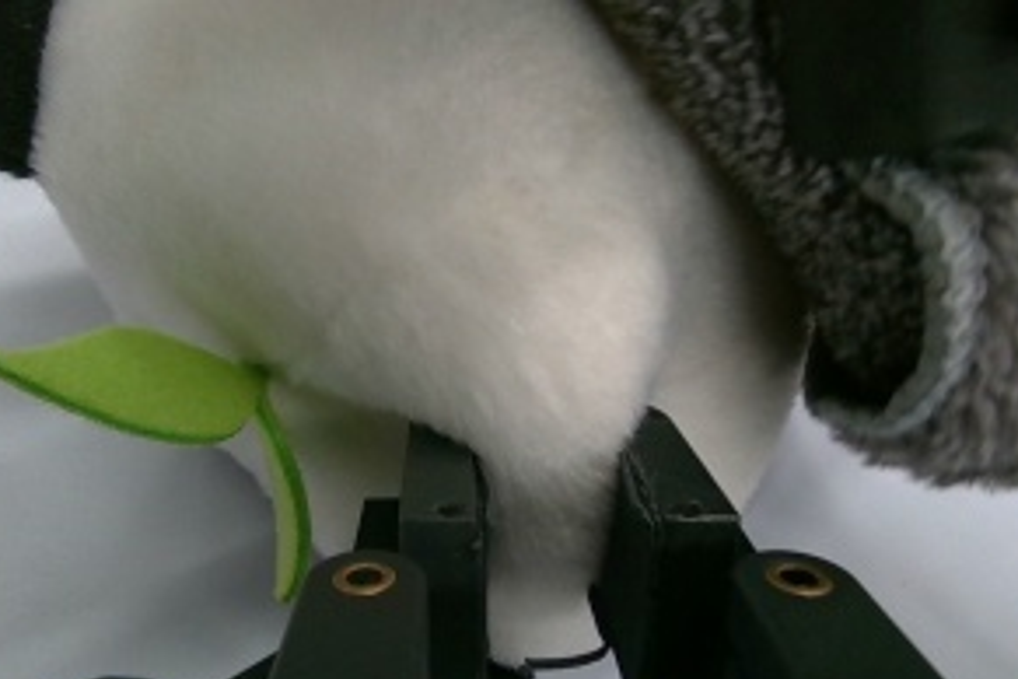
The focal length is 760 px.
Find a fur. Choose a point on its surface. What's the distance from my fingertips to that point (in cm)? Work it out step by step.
Where the fingertips would meet: at (533, 470), depth ≈ 11.4 cm
Fur: at (550, 579), depth ≈ 9.6 cm
Forward = object depth − fingertip depth = 9.6 − 11.4 = -1.8 cm
Right of the fingertips ≈ 0.1 cm
Down from the fingertips ≈ 1.3 cm
Total distance = √(forward² + right² + down²) = √((-1.8)² + 0.1² + 1.3²) = 2.2 cm
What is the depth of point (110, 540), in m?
0.140
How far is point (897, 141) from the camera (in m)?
0.074
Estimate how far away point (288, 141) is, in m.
0.097
